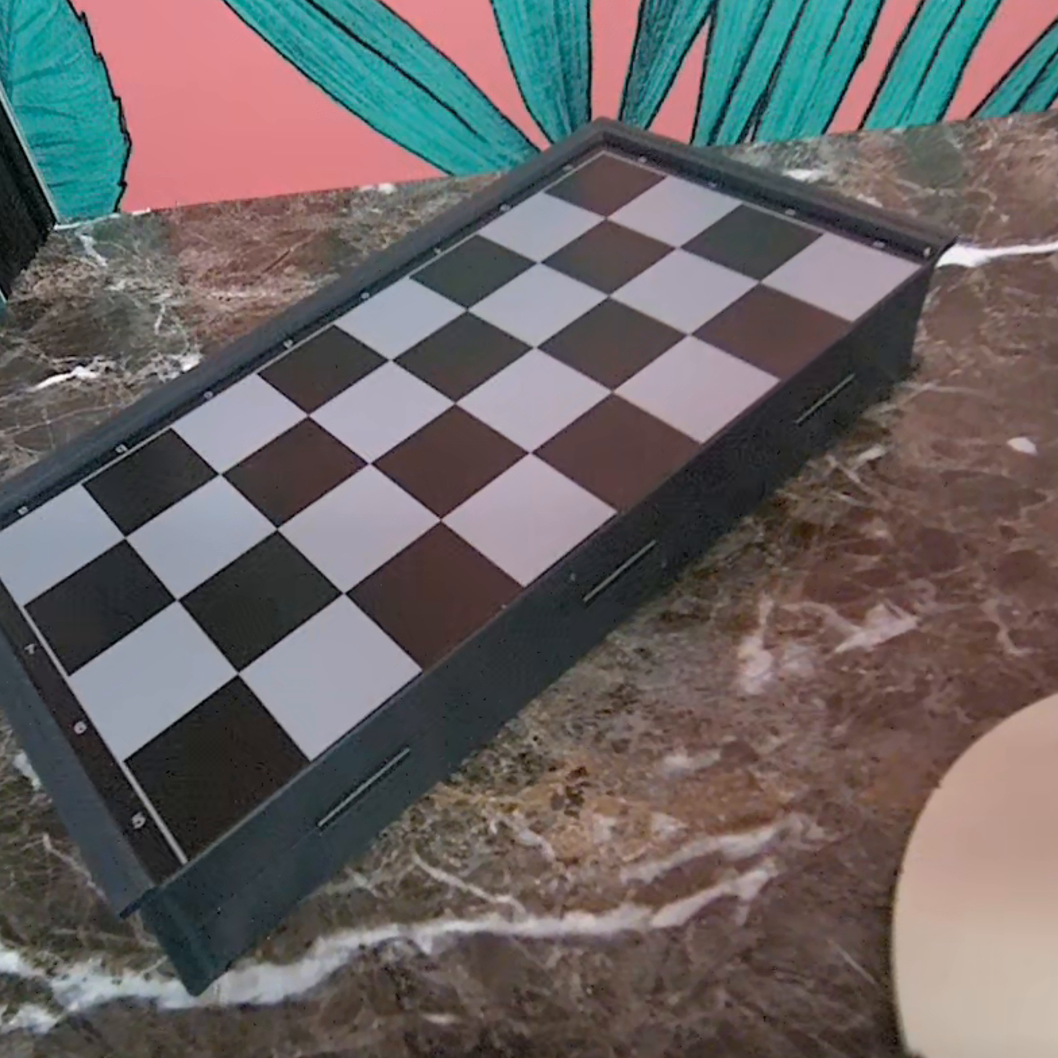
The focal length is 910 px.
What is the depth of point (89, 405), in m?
0.33
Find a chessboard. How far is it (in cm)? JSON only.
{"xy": [234, 585], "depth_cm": 20.2}
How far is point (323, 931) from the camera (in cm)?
18.8
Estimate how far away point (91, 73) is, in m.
0.40
